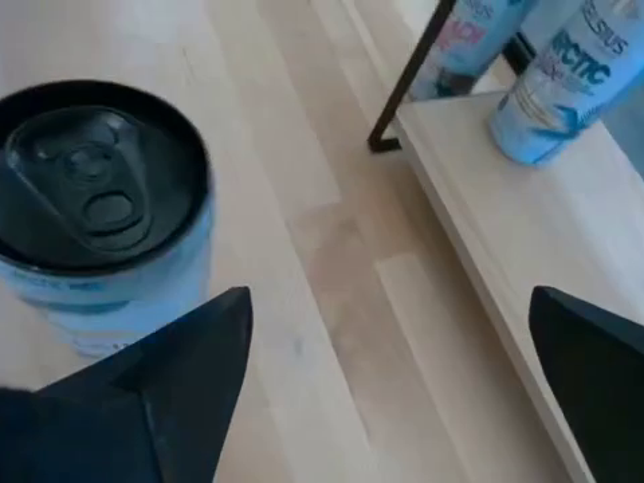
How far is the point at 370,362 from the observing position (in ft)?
0.87

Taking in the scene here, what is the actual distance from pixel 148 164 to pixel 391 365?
0.641 feet

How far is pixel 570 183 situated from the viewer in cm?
32.6

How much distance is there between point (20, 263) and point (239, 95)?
0.821 ft

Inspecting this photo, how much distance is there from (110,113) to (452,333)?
241 mm

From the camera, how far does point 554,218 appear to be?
0.30 m

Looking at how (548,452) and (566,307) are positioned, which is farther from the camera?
(548,452)

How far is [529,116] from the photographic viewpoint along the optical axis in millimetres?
283

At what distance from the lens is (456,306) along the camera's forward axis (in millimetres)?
300

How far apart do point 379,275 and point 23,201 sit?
21.5 cm

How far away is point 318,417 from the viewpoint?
244 mm

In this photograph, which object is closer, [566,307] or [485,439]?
[566,307]

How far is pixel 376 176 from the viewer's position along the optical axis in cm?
33.2

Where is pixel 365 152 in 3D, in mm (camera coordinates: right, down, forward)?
(35, -70, 340)

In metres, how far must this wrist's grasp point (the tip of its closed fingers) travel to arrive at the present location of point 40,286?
0.09

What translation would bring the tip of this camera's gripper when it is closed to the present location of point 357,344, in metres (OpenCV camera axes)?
(0.005, 0.045, 0.161)

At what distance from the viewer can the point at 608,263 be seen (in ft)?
0.98

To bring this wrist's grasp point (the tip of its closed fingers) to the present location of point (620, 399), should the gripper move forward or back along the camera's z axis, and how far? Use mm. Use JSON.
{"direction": "back", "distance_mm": 35}

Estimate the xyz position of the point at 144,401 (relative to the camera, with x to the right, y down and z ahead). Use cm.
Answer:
(-2.5, 2.3, 6.4)

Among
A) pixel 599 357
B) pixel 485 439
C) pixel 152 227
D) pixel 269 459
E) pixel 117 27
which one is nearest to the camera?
pixel 599 357

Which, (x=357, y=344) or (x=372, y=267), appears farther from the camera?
(x=372, y=267)

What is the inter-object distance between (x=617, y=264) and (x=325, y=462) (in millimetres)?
244

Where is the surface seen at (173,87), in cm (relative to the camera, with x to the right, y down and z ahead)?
(-10.6, -11.0, 31.9)

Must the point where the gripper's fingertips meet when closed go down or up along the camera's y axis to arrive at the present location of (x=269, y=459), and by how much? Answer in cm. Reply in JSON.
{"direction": "down", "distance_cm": 9.5}

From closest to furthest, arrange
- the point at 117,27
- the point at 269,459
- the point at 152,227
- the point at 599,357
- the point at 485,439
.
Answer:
the point at 599,357
the point at 152,227
the point at 269,459
the point at 485,439
the point at 117,27

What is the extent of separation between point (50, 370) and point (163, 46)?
0.784 feet

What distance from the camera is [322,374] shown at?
0.839 ft
